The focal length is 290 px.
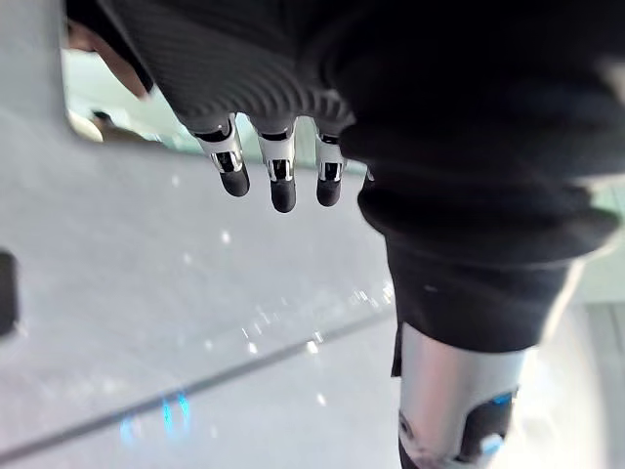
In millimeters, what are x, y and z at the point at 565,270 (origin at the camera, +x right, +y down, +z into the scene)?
(54, 6, 66)

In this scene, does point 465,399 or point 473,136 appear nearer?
point 473,136

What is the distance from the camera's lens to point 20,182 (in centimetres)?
18.1

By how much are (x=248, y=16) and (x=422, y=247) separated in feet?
0.193

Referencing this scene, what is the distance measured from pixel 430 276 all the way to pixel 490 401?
0.194 feet

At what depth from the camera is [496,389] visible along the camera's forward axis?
0.080m

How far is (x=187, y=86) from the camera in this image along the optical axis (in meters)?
0.075

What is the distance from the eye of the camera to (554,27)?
0.043 meters

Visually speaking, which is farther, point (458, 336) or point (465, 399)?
point (465, 399)

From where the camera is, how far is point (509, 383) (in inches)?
2.52

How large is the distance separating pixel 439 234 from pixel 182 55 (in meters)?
0.069

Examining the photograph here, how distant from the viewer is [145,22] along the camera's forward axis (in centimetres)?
5.8

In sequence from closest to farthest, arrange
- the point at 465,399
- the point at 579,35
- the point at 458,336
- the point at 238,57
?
the point at 579,35 < the point at 238,57 < the point at 458,336 < the point at 465,399

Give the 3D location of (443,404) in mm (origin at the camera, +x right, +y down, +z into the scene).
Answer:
(48, 62, 116)

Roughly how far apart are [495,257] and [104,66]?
0.291m

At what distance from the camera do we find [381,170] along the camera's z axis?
0.067m

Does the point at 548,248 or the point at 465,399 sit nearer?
the point at 548,248

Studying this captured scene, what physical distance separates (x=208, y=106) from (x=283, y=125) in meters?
0.026

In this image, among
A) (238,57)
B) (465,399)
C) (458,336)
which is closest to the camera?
(238,57)

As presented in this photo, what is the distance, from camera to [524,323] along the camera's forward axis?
7.5 cm

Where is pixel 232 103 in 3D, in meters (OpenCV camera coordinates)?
(-0.024, -0.038, 0.079)

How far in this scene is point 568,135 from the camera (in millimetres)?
50
